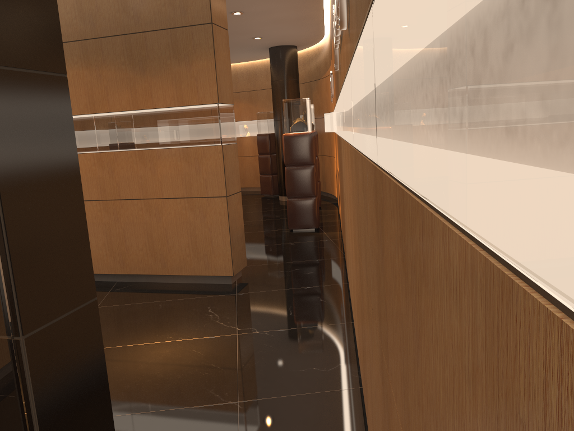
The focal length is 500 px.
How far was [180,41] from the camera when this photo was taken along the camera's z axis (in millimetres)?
4835

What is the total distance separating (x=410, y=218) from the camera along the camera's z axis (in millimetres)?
773

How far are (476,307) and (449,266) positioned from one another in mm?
98

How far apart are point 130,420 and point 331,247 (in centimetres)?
408

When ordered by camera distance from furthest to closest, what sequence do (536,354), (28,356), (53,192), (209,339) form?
(209,339) → (53,192) → (28,356) → (536,354)

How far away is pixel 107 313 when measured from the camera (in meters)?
4.57

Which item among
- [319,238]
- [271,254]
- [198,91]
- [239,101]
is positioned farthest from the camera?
[239,101]

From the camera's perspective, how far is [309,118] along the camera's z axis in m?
7.39

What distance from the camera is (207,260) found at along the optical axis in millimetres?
5189

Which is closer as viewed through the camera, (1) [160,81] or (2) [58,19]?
(2) [58,19]

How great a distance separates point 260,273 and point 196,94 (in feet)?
6.69

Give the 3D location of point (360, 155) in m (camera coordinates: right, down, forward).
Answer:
(0.29, -0.24, 1.97)

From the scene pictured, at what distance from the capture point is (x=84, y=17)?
5056mm

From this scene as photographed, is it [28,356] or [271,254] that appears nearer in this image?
[28,356]

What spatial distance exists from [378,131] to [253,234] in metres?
6.50

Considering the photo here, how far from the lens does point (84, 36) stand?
5.10 meters

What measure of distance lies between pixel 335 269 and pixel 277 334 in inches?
71.0

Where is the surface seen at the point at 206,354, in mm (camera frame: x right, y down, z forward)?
(-581, 1002, 3589)

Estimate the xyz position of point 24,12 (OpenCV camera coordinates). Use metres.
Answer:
(-0.89, -0.68, 1.68)

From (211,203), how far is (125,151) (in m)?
1.08

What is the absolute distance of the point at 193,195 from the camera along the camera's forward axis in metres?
5.09

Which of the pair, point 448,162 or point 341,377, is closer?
point 448,162

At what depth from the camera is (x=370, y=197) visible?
156 centimetres
